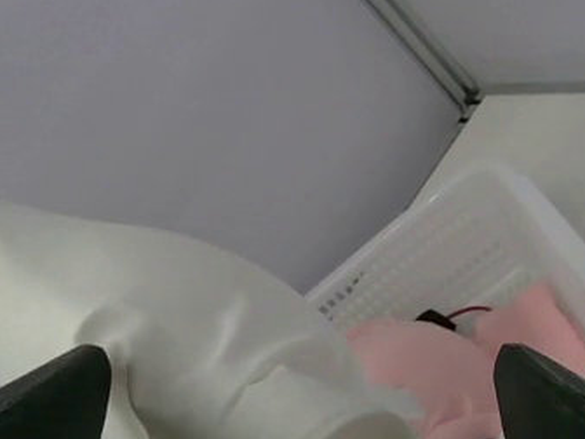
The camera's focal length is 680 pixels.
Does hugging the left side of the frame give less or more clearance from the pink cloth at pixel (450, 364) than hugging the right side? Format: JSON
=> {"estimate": "more"}
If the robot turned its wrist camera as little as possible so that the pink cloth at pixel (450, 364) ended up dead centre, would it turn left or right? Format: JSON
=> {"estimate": "right"}
